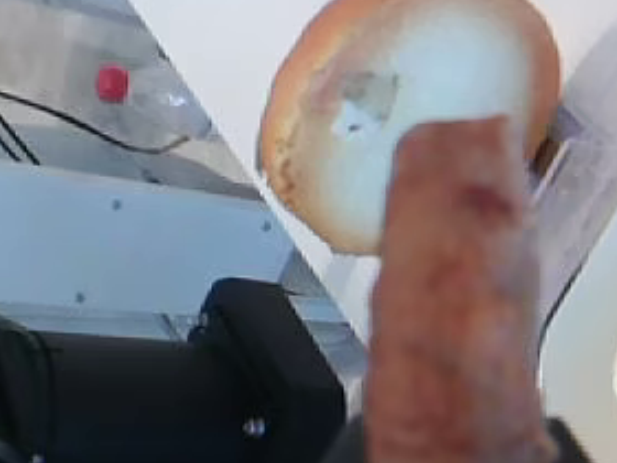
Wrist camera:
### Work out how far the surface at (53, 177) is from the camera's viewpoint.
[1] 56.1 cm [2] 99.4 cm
[2] 99.4 cm

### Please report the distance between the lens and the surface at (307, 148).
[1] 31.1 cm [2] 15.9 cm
[1] 31.1 cm

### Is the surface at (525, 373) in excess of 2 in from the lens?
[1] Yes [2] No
[1] Yes

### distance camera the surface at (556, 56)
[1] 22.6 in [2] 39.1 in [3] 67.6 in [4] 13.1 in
[4] 13.1 in

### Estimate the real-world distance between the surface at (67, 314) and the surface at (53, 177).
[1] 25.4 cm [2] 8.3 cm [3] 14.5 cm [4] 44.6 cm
[3] 14.5 cm

